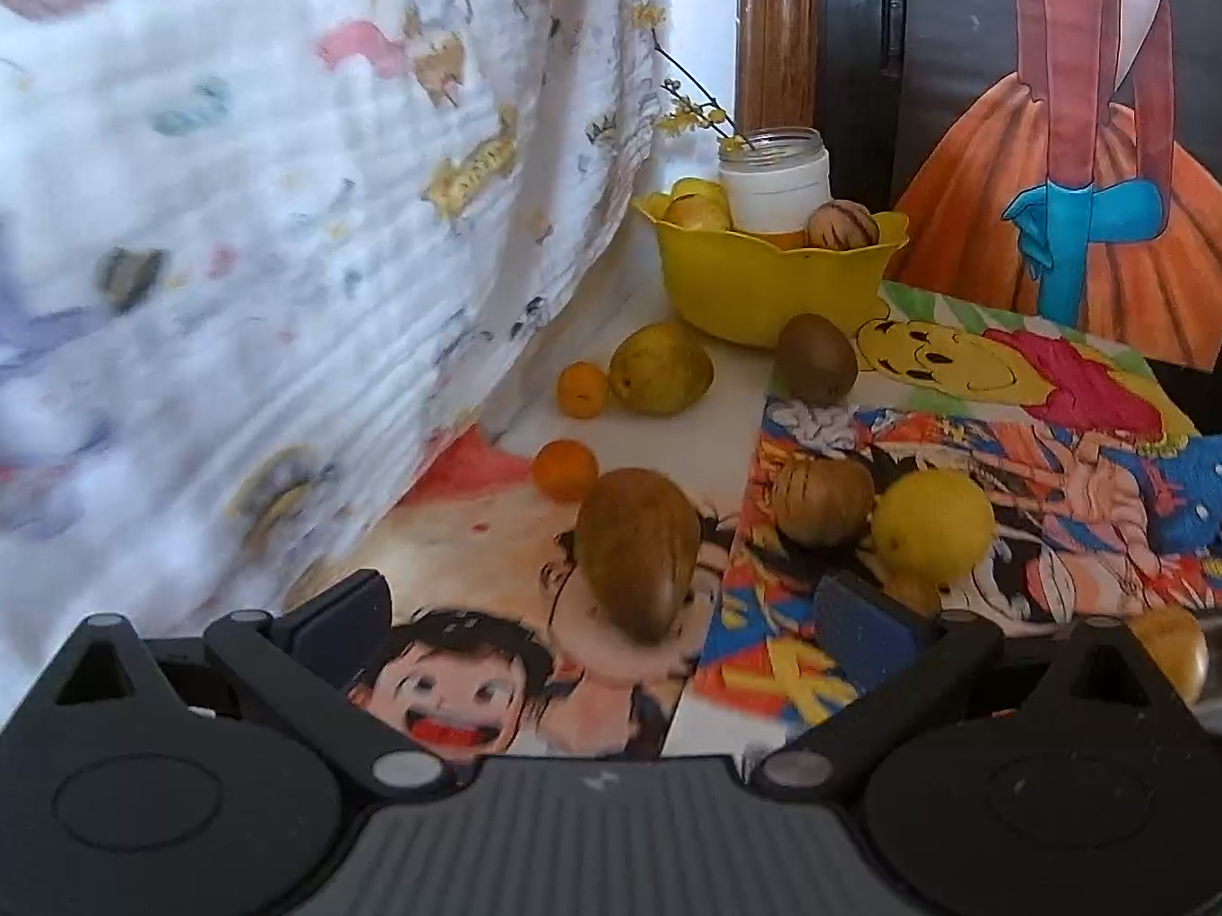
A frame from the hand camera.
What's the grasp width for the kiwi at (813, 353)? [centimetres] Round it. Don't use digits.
six centimetres
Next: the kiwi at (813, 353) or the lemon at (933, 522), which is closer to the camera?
the lemon
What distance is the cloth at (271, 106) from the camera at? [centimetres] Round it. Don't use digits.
fourteen centimetres
